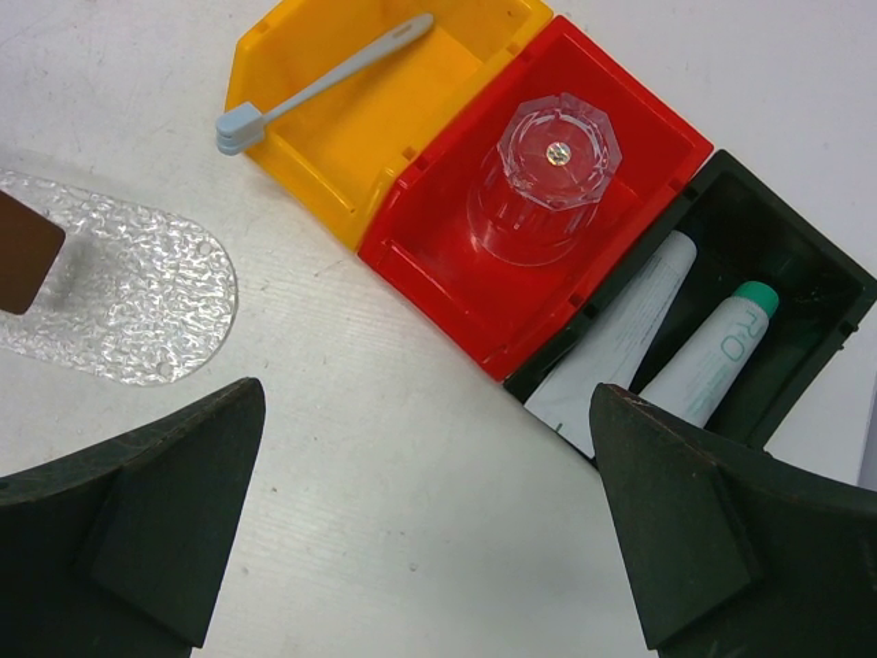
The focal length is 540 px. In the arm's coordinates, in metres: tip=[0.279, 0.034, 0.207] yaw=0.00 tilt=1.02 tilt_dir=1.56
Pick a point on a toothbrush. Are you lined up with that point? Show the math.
Toothbrush: at (241, 124)
Spot straight below the gripper: (421, 402)
Gap right in the image ≈ -0.104 m
Gap up in the image ≈ 0.157 m
Image right, in the arm's axes = (cos(yaw), sin(yaw)) = (cos(0.00), sin(0.00)) = (1.000, 0.000)
Image up, in the arm's axes = (-sin(yaw), cos(yaw)) = (0.000, 1.000)
Move = gap right * image right + gap up * image up = -0.104 * (1.000, 0.000) + 0.157 * (0.000, 1.000) = (-0.104, 0.157) m
Goal = tip + move = (0.279, 0.034) + (-0.104, 0.157) = (0.175, 0.191) m
Length of the move = sqrt((-0.104)^2 + 0.157^2) = 0.188 m
Lined up (within 0.02 m)? 0.188 >= 0.02, so no
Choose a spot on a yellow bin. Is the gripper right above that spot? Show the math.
Yellow bin: at (339, 150)
Spot straight below the gripper: (421, 402)
Gap right in the image ≈ -0.059 m
Gap up in the image ≈ 0.174 m
Image right, in the arm's axes = (cos(yaw), sin(yaw)) = (cos(0.00), sin(0.00)) = (1.000, 0.000)
Image up, in the arm's axes = (-sin(yaw), cos(yaw)) = (0.000, 1.000)
Move = gap right * image right + gap up * image up = -0.059 * (1.000, 0.000) + 0.174 * (0.000, 1.000) = (-0.059, 0.174) m
Goal = tip + move = (0.279, 0.034) + (-0.059, 0.174) = (0.220, 0.208) m
Length of the move = sqrt((-0.059)^2 + 0.174^2) = 0.184 m
Lined up (within 0.02 m)? 0.184 >= 0.02, so no
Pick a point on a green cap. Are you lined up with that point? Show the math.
Green cap: at (754, 291)
Spot straight below the gripper: (421, 402)
Gap right in the image ≈ 0.214 m
Gap up in the image ≈ 0.070 m
Image right, in the arm's axes = (cos(yaw), sin(yaw)) = (cos(0.00), sin(0.00)) = (1.000, 0.000)
Image up, in the arm's axes = (-sin(yaw), cos(yaw)) = (0.000, 1.000)
Move = gap right * image right + gap up * image up = 0.214 * (1.000, 0.000) + 0.070 * (0.000, 1.000) = (0.214, 0.070) m
Goal = tip + move = (0.279, 0.034) + (0.214, 0.070) = (0.493, 0.104) m
Length of the move = sqrt(0.214^2 + 0.070^2) = 0.225 m
Lined up (within 0.02 m)? 0.225 >= 0.02, so no
